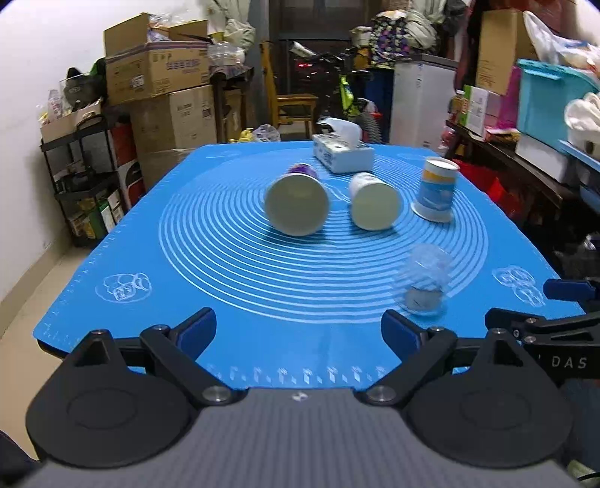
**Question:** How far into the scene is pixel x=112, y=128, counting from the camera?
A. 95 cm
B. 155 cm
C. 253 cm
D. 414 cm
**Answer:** A

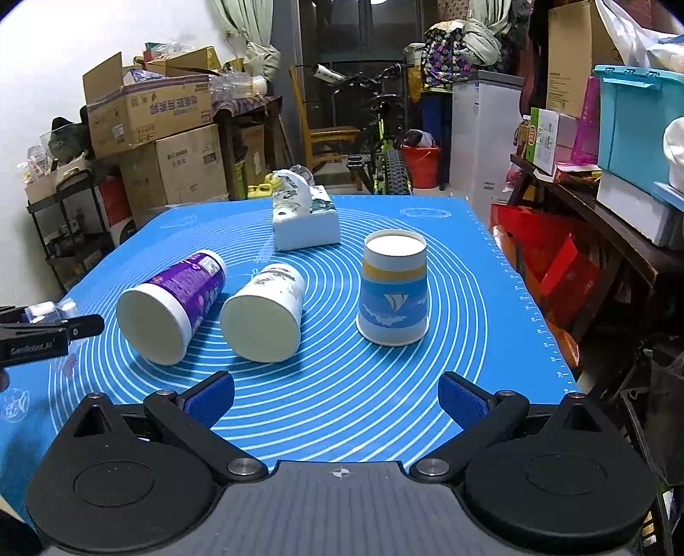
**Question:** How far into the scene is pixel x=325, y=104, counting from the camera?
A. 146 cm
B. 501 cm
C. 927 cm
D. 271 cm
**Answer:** D

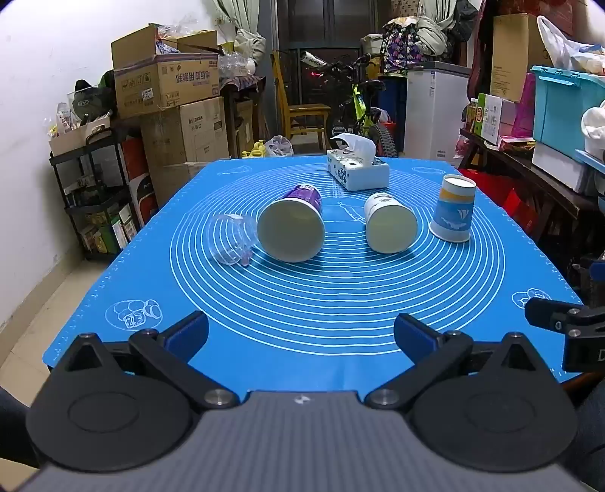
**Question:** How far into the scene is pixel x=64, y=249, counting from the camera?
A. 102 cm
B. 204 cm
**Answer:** A

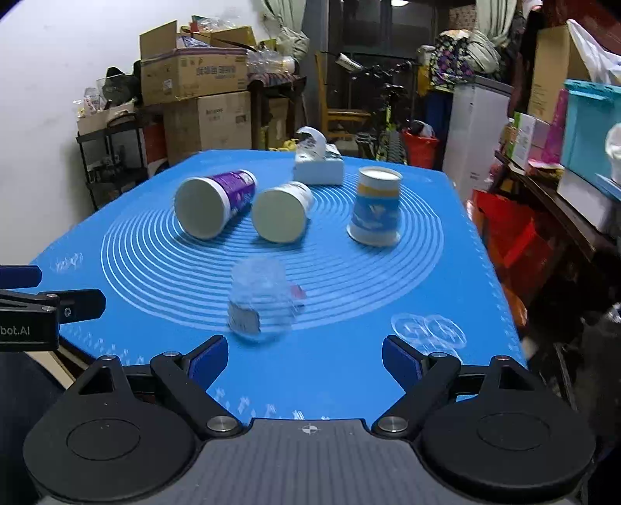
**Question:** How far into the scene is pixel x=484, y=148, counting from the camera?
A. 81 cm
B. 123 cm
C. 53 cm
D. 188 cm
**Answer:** B

